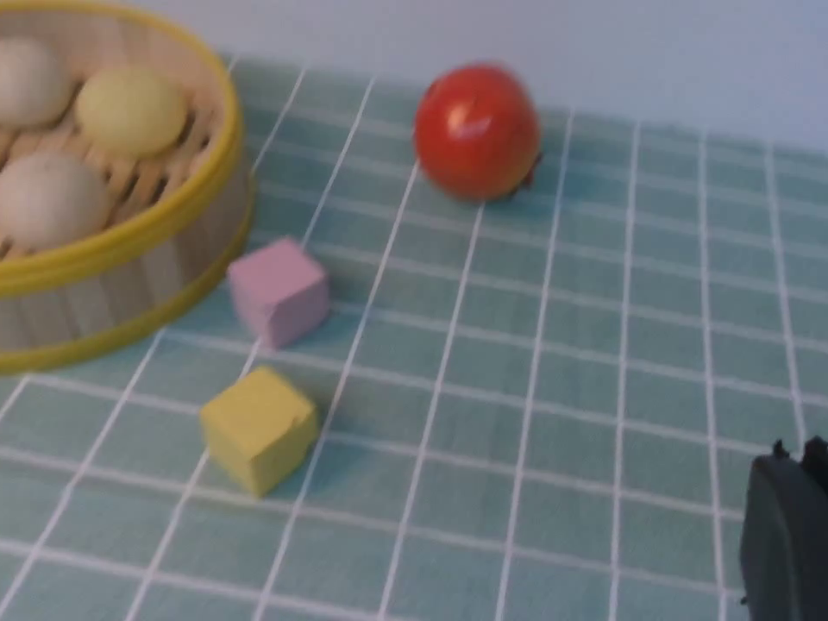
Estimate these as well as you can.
Question: Not the length, the width: how wide is the pink cube @ (278,279)? (in cm) No need to be exact.
Answer: 5 cm

Question: Give your best guess for how wide the yellow cube @ (259,417) is. (in cm) No need to be exact.
Answer: 5 cm

Question: Estimate how far from the lens the pink cube @ (278,279) is. (in cm) No need to be exact.
Answer: 40 cm

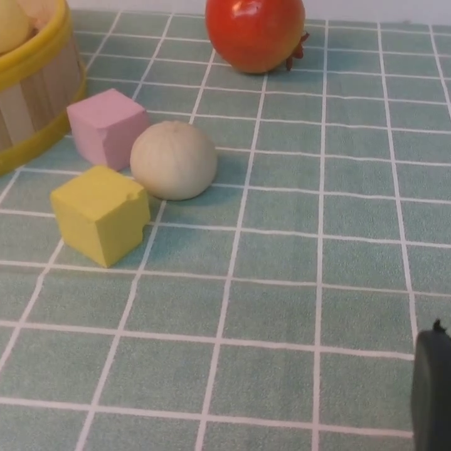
Question: Estimate how far from the lens the yellow cube @ (99,202) is. (in cm) No need to be exact.
Answer: 30 cm

